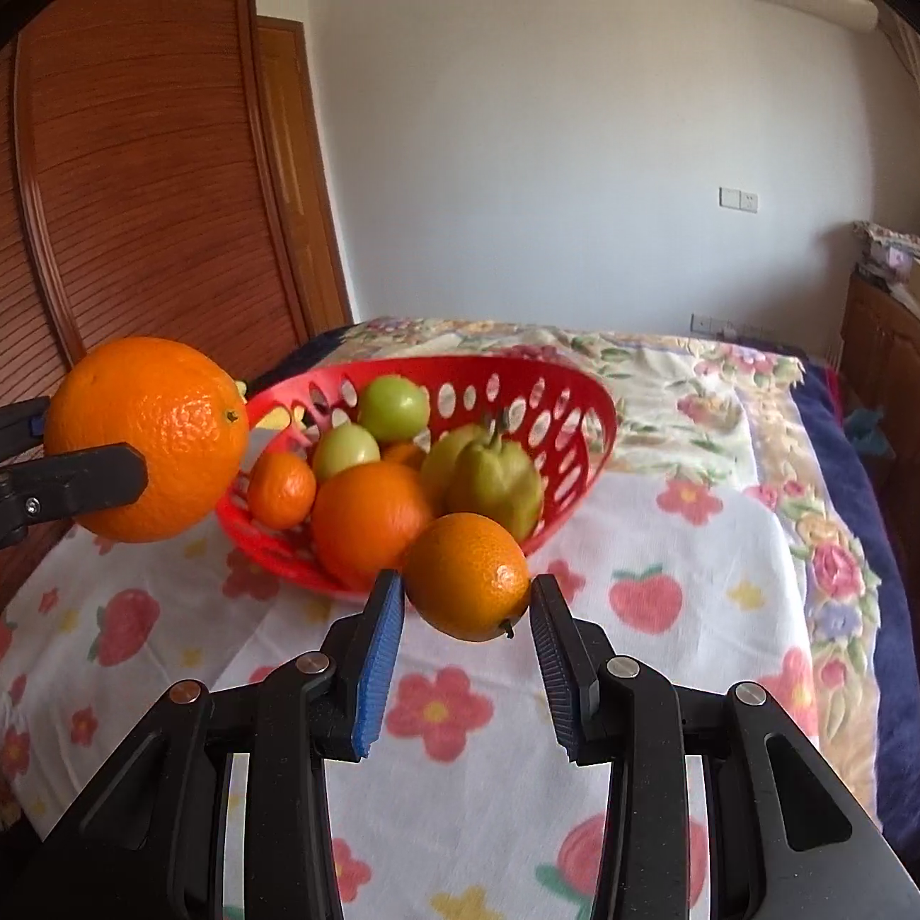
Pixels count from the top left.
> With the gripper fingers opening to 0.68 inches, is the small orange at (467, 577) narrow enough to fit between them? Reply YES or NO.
NO
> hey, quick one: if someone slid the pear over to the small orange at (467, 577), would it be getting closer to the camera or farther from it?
closer
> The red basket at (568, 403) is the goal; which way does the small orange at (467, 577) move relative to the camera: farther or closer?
farther
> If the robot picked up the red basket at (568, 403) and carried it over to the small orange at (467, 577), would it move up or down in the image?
down
